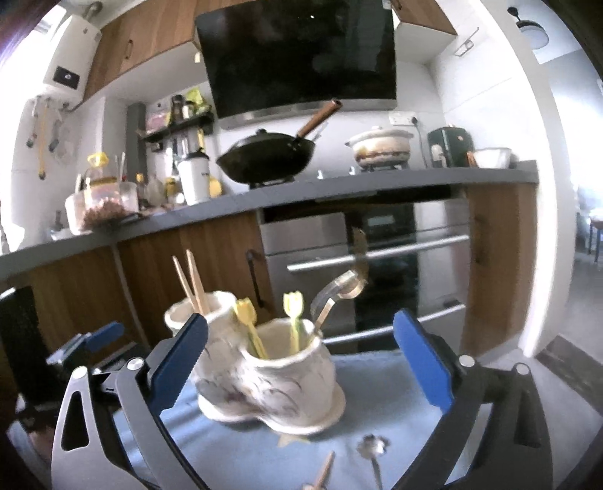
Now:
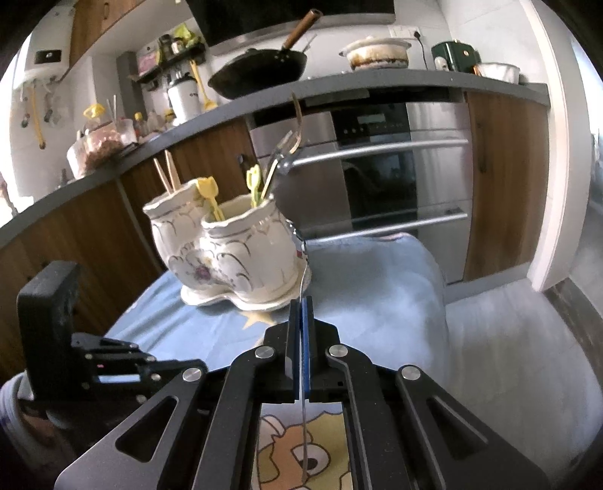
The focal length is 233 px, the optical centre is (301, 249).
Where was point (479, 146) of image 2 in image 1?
[476, 238]
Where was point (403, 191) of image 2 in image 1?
[407, 290]
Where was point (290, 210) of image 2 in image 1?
hidden
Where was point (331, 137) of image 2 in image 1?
[342, 239]
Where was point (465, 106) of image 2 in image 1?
[466, 202]
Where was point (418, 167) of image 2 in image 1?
[422, 266]
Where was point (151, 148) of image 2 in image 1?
[155, 223]
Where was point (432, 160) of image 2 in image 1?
[435, 258]
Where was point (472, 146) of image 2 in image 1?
[470, 240]
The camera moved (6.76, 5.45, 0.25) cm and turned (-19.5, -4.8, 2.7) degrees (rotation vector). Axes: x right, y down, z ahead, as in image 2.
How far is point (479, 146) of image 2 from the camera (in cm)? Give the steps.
Match in image 1: (476, 238)
Lens distortion: too large to triangulate
Depth by eye ≈ 46.5 cm
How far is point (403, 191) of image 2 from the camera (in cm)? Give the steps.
Match in image 1: (407, 290)
Lens distortion: too large to triangulate
Depth by eye ≈ 56.3 cm
